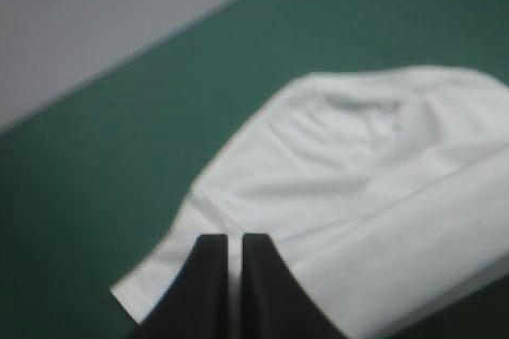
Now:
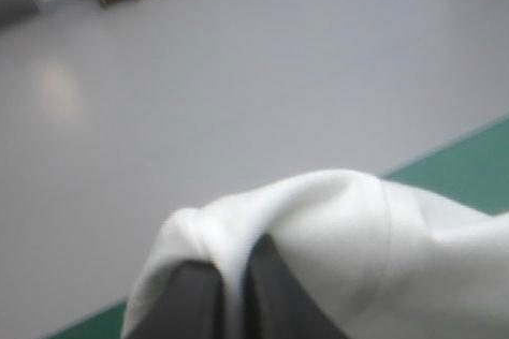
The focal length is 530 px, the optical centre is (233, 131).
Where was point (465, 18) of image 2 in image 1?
out of view
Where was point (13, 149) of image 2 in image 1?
out of view
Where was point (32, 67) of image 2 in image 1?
out of view
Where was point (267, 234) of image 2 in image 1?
moved
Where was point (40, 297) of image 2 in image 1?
out of view
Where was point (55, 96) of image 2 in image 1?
out of view
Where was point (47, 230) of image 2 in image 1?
out of view
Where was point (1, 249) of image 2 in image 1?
out of view
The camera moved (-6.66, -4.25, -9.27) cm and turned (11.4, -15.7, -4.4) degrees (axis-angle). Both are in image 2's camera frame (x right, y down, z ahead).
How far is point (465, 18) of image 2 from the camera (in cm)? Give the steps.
In image 1: out of view, so can't triangulate
Depth ≈ 275.4 cm
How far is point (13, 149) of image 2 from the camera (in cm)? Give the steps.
In image 1: out of view, so can't triangulate
Depth ≈ 302.9 cm
